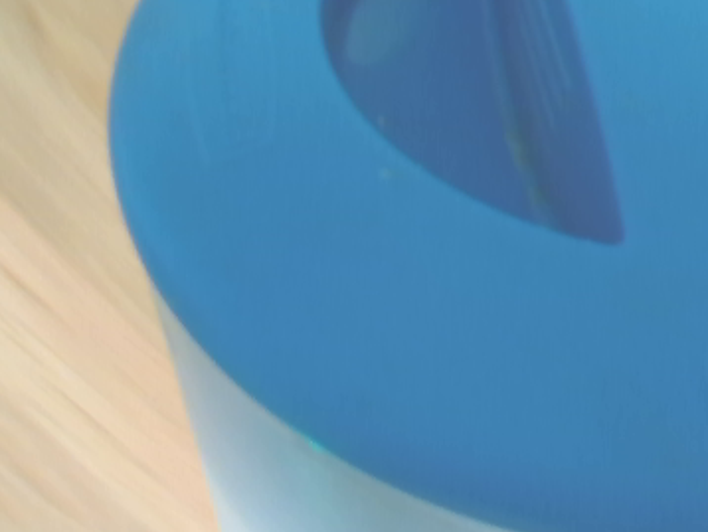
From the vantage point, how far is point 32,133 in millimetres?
528

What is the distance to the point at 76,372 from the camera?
19.47 inches

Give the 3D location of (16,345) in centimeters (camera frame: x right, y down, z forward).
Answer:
(-13.7, 3.2, 49.7)

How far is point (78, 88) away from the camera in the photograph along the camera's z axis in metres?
0.537

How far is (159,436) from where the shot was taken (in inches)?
19.18

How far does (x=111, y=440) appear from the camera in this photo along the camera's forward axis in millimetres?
486

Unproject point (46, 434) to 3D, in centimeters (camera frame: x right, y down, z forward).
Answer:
(-12.2, 6.7, 48.6)

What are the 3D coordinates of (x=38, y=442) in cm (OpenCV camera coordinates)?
(-12.5, 7.0, 48.4)

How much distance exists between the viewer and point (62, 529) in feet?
1.551

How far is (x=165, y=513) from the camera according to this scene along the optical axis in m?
0.477

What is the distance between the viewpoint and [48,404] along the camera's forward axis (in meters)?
0.490

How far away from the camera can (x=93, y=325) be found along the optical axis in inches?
19.72
